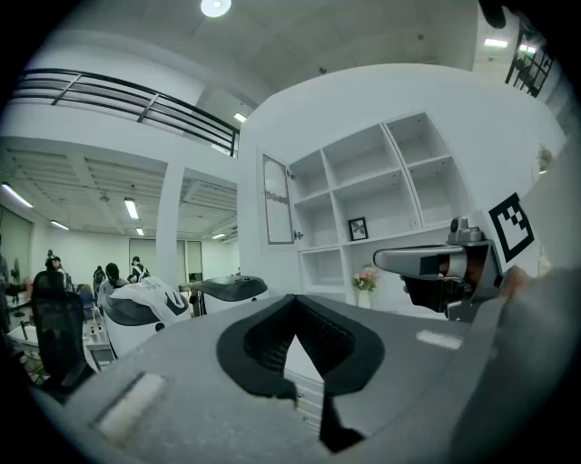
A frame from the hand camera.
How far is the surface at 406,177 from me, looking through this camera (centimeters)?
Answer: Roughly 52.0 centimeters
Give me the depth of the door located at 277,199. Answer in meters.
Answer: Roughly 0.793 meters
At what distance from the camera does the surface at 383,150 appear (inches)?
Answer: Roughly 30.4 inches
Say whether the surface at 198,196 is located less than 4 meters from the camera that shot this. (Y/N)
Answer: Y
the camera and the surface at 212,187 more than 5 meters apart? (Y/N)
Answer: N
